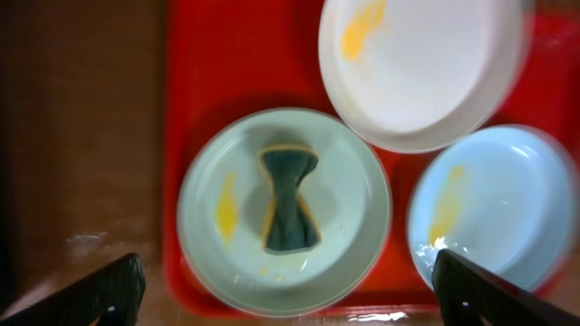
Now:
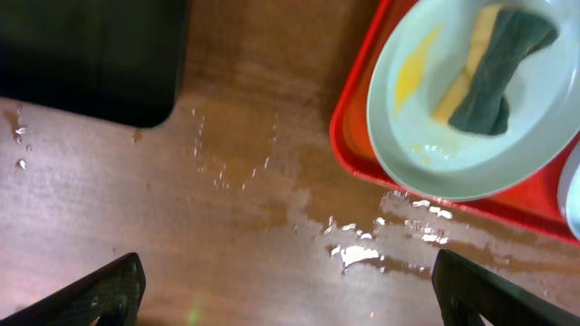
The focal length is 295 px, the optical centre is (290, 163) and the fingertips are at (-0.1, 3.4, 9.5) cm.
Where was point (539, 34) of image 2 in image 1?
[298, 165]
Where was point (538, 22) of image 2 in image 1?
[292, 156]
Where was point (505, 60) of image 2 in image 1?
[282, 190]
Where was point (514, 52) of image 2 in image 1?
[284, 185]
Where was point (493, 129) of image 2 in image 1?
[305, 242]
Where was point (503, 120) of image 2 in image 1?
[309, 234]
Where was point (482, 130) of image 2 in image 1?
[299, 246]
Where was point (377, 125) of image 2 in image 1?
[210, 266]
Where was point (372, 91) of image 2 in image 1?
[191, 237]
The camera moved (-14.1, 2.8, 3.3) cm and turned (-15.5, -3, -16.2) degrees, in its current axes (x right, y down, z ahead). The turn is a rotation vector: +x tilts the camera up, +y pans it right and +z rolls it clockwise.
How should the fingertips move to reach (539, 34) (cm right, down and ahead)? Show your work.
Match in image 1: (298, 165)
Lens distortion: small
Corrected for the turn = (298, 165) rotated by (15.5, 3, 16.2) degrees = (325, 89)
Disparity in x = 325 - 539 = -214 px
Pixels from centre = 325 - 290 = 35 px
Depth = (focal length · move right - pixels from centre · move ahead) / disparity = (295 · (-14.1) - 35 · 3.3) / (-214) = (-4159.5 - 115.5) / (-214) = -4275 / (-214) = 20.0 cm
Right of the camera ≈ 17.1 cm
Down from the camera ≈ -8.9 cm
Offset = (right, down, depth) - fingertips = (17.1, -8.9, 20.0) - (-0.1, 3.4, 9.5) = (17.2, -12.3, 10.5) cm
If I closed now, would that point be between the fingertips? no
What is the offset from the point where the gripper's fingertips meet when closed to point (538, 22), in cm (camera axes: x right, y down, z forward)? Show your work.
Match in image 1: (292, 156)
Lens distortion: small
Corrected for the turn = (292, 156) rotated by (15.5, 3, 16.2) degrees = (321, 78)
Disparity in x = 321 - 538 = -217 px
Pixels from centre = 321 - 290 = 31 px
Depth = (focal length · move right - pixels from centre · move ahead) / disparity = (295 · (-14.1) - 31 · 3.3) / (-217) = (-4159.5 - 102.3) / (-217) = -4261.8 / (-217) = 19.6 cm
Right of the camera ≈ 16.7 cm
Down from the camera ≈ -9.5 cm
Offset = (right, down, depth) - fingertips = (16.7, -9.5, 19.6) - (-0.1, 3.4, 9.5) = (16.8, -12.9, 10.1) cm
If I closed now, would that point be between the fingertips? no
